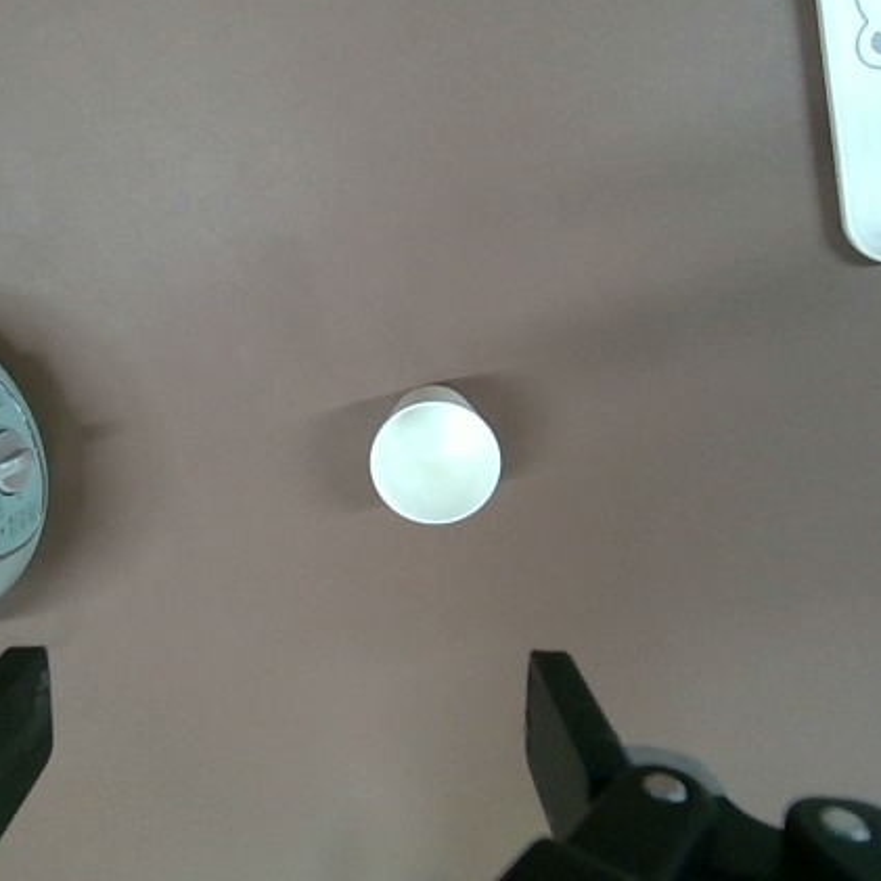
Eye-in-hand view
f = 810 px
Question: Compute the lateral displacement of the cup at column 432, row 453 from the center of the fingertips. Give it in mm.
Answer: right by 65

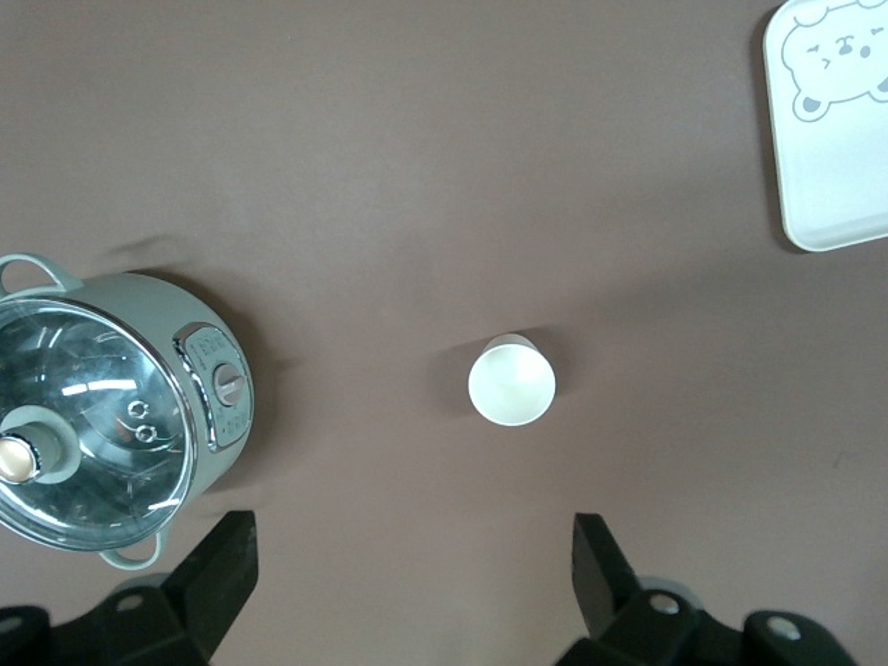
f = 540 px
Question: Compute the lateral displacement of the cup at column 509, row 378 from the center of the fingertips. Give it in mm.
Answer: right by 64

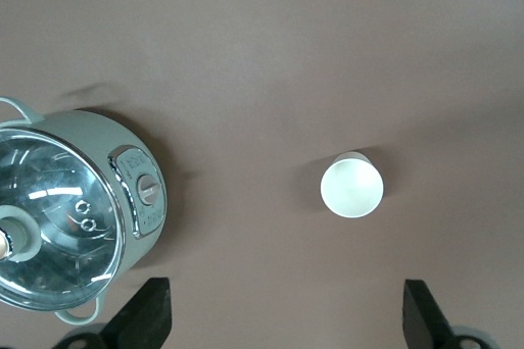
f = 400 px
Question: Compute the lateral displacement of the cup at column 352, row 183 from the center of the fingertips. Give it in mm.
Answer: right by 60

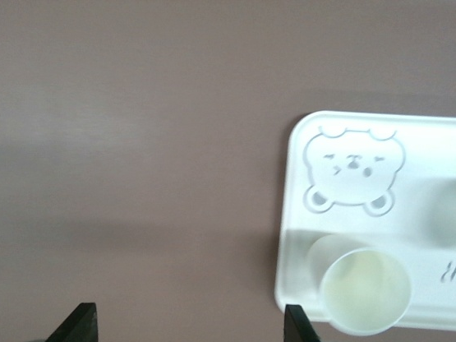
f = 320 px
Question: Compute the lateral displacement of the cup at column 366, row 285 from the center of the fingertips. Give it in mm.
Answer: right by 180

